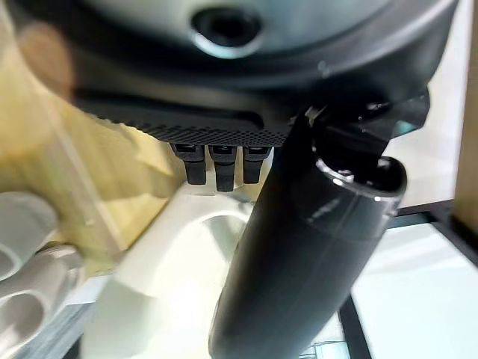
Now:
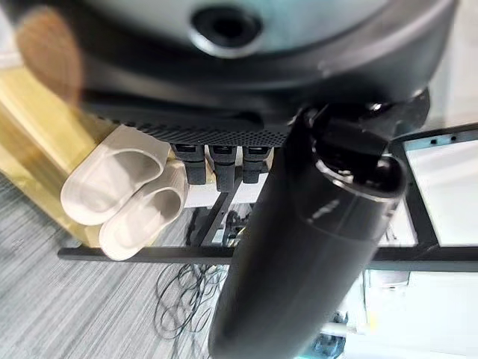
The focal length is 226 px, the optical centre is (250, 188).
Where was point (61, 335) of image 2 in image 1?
out of view
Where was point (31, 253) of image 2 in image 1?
out of view
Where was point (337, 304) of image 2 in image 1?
on the gripper
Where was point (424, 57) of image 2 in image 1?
on the gripper
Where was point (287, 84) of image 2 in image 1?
on the gripper
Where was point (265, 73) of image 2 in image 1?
on the gripper
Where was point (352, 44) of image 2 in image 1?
on the gripper
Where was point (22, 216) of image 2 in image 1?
out of view
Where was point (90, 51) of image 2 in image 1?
on the gripper
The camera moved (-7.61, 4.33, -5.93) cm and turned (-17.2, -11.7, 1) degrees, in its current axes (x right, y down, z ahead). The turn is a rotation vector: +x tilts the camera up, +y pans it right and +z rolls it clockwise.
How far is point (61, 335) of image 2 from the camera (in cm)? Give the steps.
In image 1: out of view, so can't triangulate
Estimated depth ≈ 54.7 cm
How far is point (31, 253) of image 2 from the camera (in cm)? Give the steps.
In image 1: out of view, so can't triangulate
Estimated depth ≈ 51.0 cm
